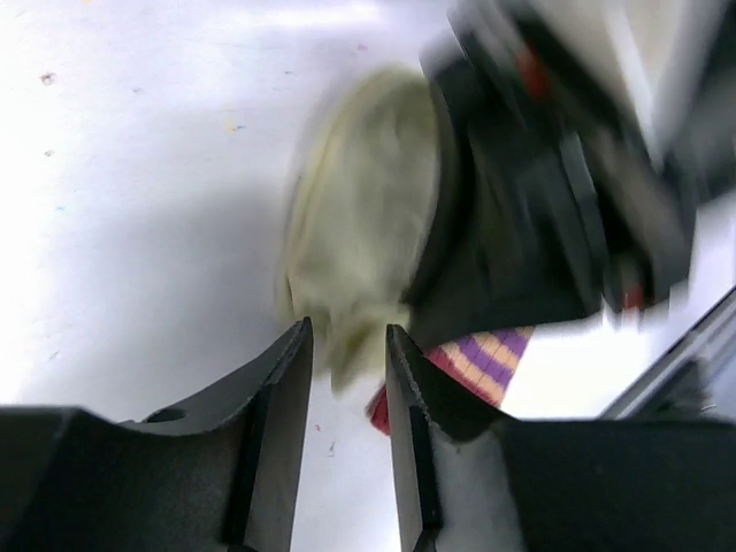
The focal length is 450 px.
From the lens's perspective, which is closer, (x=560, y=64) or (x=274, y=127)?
(x=560, y=64)

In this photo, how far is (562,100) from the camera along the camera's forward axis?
93mm

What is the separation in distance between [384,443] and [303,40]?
191 millimetres

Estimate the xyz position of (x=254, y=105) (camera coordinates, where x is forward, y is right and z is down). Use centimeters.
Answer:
(17.7, -4.4, -6.9)

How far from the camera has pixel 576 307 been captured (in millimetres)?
162

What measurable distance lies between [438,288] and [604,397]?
10.73 inches

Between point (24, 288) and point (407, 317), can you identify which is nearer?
point (24, 288)

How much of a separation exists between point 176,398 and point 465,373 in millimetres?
147

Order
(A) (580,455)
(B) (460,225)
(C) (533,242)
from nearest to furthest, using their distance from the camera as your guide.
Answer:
1. (A) (580,455)
2. (C) (533,242)
3. (B) (460,225)

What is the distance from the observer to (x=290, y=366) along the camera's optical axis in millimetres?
103

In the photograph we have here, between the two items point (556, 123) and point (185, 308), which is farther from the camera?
point (185, 308)

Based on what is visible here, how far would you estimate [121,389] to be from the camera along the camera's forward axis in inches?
6.20

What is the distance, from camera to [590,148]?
0.090m

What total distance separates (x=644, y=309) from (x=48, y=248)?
195 mm

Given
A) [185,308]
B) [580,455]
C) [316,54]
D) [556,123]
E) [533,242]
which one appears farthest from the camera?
[316,54]

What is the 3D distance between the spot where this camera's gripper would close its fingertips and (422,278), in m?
0.036

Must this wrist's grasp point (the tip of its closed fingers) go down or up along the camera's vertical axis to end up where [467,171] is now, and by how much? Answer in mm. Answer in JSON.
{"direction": "up", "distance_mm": 48}

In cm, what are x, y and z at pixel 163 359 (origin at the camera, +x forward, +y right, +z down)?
(16.5, -7.5, 3.0)

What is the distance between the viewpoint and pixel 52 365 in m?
0.145

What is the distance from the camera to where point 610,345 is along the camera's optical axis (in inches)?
14.01

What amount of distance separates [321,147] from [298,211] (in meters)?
0.030

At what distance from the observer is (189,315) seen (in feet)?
0.555

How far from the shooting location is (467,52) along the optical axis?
0.358ft

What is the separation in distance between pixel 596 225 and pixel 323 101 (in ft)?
0.424

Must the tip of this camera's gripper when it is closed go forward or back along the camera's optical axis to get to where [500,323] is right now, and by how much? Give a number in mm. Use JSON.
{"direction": "forward", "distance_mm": 27}

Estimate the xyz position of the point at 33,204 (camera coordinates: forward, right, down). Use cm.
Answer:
(13.9, -10.4, -2.3)

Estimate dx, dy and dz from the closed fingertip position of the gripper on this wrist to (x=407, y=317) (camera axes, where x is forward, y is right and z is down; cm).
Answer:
(3.3, 2.3, -0.2)
